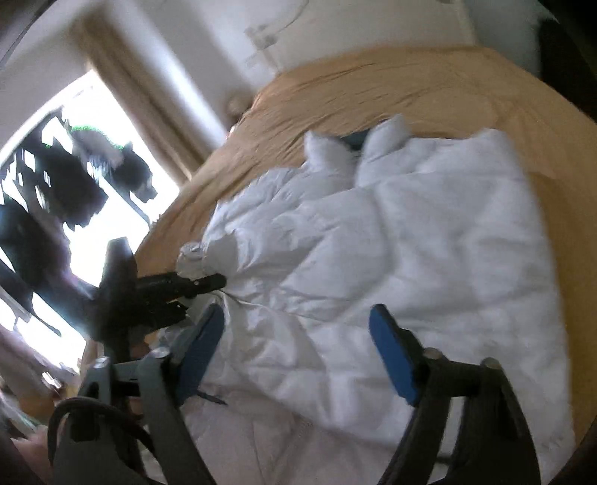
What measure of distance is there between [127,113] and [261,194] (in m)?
1.64

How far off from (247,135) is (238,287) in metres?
0.73

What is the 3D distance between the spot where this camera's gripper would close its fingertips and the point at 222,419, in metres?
0.17

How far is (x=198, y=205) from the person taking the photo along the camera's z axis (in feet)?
1.90

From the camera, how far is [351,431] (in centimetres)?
13.7

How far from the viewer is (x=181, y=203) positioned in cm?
64.4

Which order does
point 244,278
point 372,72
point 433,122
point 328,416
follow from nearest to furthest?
point 328,416, point 244,278, point 433,122, point 372,72

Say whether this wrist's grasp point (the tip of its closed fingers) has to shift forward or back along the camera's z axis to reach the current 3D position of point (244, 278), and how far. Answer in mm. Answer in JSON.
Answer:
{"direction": "forward", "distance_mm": 159}

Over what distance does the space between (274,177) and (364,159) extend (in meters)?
0.17

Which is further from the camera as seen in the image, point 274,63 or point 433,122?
point 274,63

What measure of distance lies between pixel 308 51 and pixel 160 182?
1.50 m

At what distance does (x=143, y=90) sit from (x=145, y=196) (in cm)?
87.6

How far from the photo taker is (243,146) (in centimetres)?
74.2

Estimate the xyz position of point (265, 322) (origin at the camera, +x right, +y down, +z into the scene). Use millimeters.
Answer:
(-34, 84, 237)

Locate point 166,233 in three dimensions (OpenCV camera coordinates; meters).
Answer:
(-0.363, -0.034, 0.565)

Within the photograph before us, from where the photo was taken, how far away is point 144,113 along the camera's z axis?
120.9cm

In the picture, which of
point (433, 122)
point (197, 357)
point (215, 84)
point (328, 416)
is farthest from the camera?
point (215, 84)

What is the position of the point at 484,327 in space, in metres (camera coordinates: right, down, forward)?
(0.163, 0.071, 0.138)

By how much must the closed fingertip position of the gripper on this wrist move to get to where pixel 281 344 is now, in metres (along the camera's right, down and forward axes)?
(-0.016, 0.061, 0.081)

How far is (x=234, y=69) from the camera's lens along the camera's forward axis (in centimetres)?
139.7

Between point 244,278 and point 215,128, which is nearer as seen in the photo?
point 244,278

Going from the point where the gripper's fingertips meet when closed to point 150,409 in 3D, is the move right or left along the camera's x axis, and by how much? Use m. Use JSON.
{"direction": "left", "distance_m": 0.042}

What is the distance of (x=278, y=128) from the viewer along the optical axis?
708mm

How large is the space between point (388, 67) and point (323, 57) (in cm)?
61.0

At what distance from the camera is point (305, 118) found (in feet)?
2.20

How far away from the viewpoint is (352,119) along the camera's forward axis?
0.53m

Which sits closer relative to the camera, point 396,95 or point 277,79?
point 396,95
